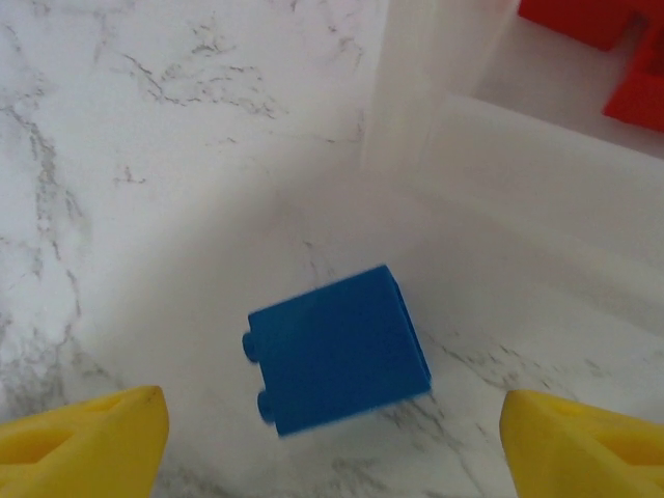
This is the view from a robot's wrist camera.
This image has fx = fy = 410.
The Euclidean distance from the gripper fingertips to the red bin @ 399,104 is 4.1 inches.
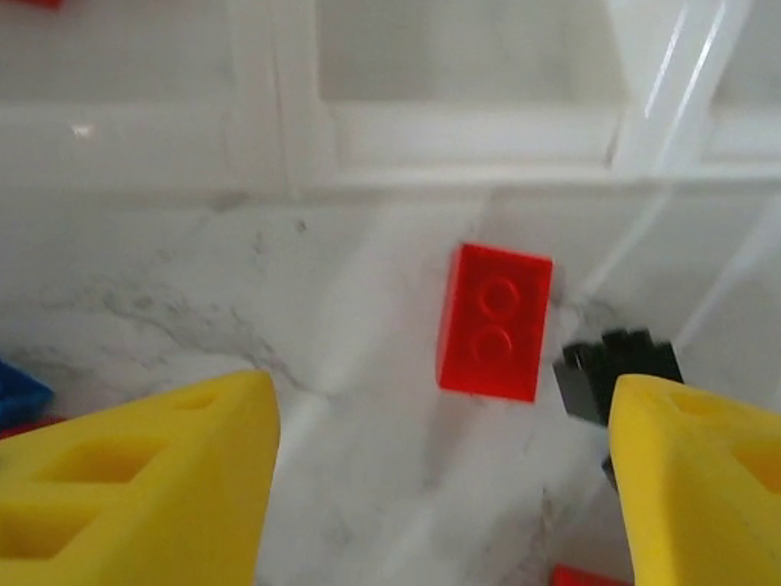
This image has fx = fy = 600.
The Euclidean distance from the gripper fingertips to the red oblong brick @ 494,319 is 4.0 inches.
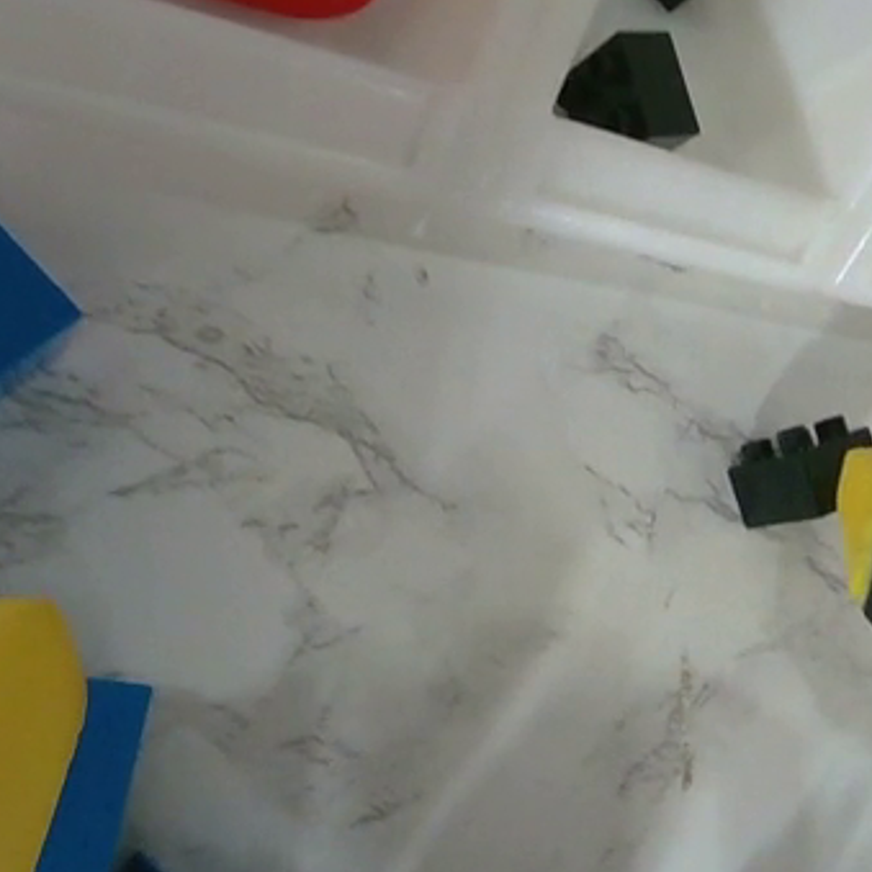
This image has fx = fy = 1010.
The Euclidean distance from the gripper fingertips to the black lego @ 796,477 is 7.7 inches.
